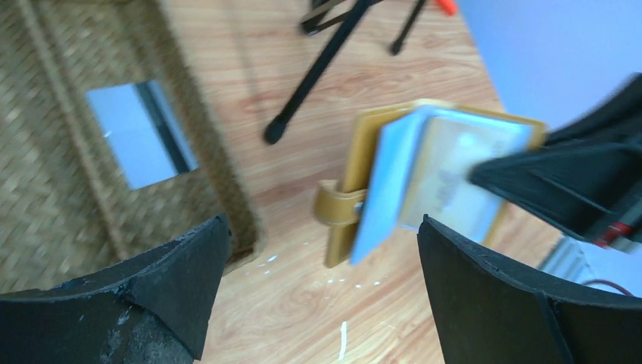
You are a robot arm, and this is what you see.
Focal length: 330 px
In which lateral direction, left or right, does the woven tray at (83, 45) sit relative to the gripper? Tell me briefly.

Confirmed: left.

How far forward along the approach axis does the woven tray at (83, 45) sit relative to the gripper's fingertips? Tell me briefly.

6.7 inches or so.

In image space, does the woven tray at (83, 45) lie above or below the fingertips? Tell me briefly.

The woven tray at (83, 45) appears above the fingertips in the image.

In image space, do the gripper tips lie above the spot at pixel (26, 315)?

Yes.

